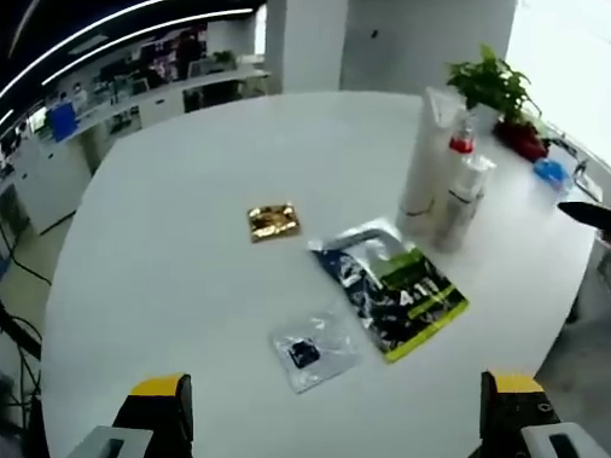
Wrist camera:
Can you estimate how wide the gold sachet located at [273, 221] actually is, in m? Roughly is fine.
0.06 m.

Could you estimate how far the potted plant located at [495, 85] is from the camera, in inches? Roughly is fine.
24 in.

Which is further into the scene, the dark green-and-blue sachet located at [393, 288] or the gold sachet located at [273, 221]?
The gold sachet.

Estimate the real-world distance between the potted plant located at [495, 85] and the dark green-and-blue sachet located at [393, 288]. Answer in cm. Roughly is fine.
95 cm.

